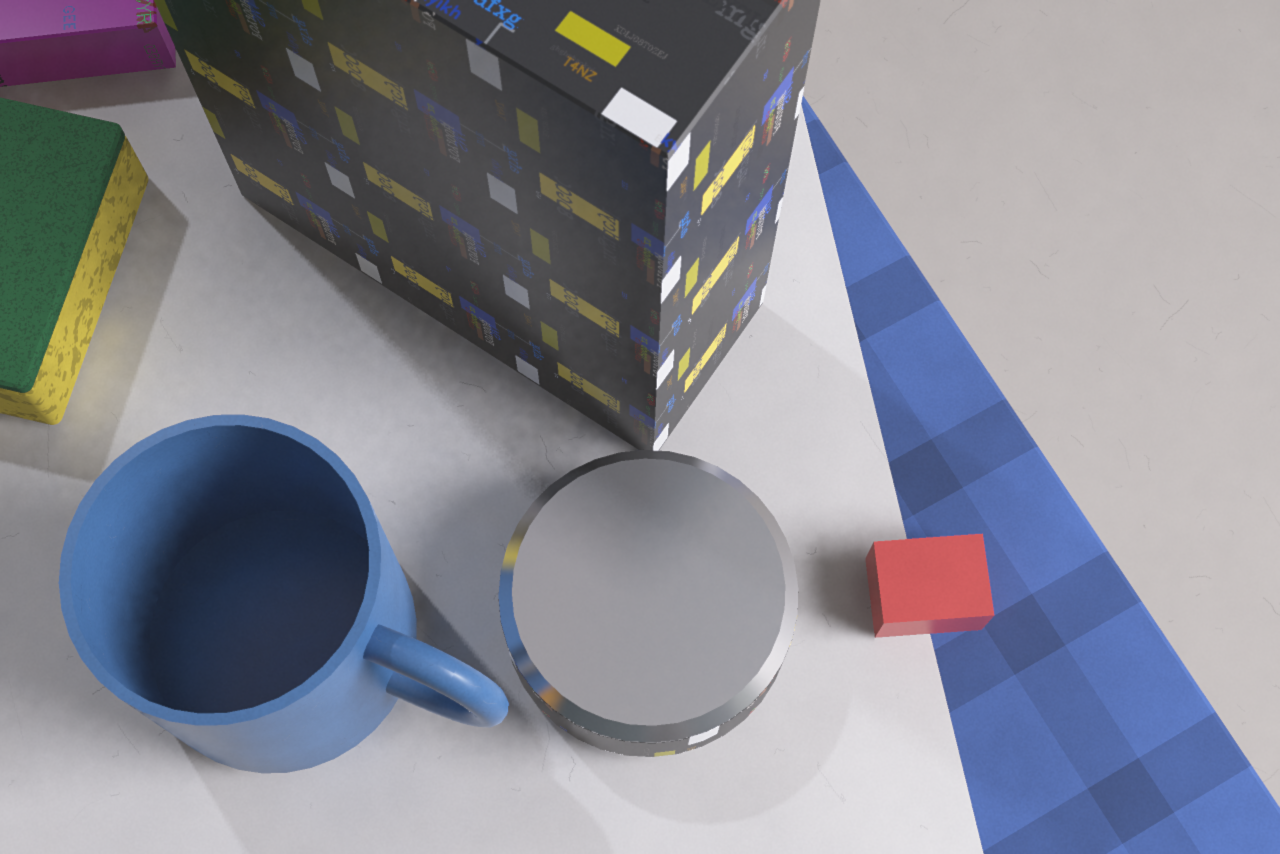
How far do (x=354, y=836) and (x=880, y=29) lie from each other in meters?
1.166

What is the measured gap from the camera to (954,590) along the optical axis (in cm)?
52.0

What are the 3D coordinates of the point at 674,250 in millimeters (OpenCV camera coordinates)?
(8, -41, 415)

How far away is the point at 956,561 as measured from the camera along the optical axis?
0.522m

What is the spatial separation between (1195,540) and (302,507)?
1.018m

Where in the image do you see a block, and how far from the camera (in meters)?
(929, 585), 0.520 meters

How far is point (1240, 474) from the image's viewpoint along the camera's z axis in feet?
4.650

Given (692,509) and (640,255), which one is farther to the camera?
(692,509)

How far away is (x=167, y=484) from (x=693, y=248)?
0.165 m

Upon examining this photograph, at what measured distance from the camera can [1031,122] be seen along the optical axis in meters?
1.517

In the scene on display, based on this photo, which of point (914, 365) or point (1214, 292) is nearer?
point (914, 365)

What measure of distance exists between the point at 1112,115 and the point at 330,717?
120.0cm

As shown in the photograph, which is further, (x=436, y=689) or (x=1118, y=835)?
(x=1118, y=835)

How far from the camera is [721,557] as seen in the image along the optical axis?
0.506m

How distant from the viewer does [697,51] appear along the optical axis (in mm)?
371

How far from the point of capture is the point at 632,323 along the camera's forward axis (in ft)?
1.507

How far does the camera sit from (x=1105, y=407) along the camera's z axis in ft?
4.707

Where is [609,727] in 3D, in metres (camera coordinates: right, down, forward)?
(-0.008, 0.083, 0.492)
